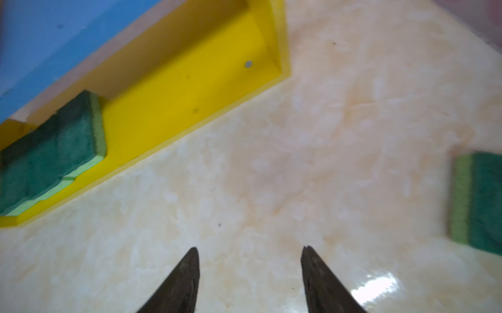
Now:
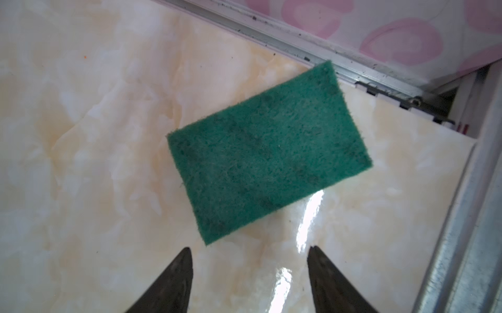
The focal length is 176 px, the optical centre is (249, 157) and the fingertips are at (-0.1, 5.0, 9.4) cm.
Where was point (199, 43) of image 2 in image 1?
out of view
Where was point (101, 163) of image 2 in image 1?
[378, 135]
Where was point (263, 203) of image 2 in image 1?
out of view
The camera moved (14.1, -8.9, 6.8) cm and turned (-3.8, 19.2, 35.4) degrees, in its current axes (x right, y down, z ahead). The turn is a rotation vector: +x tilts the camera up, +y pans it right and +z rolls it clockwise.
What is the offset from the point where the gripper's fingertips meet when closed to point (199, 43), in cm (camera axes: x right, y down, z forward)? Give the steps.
Match in image 1: out of view, so can't triangulate
Depth by eye: about 13.2 cm
Right of the camera: about -3.8 cm
Down from the camera: about -8.0 cm
From the fingertips = (right, down, depth) - fingertips = (-3.8, -8.0, 13.2) - (-0.1, 5.0, 9.4) = (-3.7, -13.0, 3.8) cm
Would the fingertips close on that exact spot? no
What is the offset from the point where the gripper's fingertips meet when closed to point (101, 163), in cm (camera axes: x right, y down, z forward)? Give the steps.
Match in image 1: (378, 135)
Lens distortion: small
With the camera's turn undone = (378, 135) rotated by (3.8, -19.2, -35.4) degrees = (274, 81)
Shift in x = 274 - 101 = 173 px
Pixels from centre = 274 - 249 = 25 px
Depth = (focal length * move right - pixels from centre * move ahead) / shift = (176 * 14.1 - 25 * 6.8) / 173 = (2481.6 - 170) / 173 = 2311.6 / 173 = 13.4 cm
Right of the camera = (x - centre x) * depth / focal length = (101 - 249) * 13.4 / 176 = -11.3 cm
Down from the camera = (y - centre y) * depth / focal length = (163 - 157) * 13.4 / 176 = 0.5 cm
From the fingertips = (right, down, depth) - fingertips = (-11.3, 0.5, 13.4) - (-0.1, 5.0, 9.4) = (-11.2, -4.5, 4.0) cm
Would the fingertips close on that exact spot? no
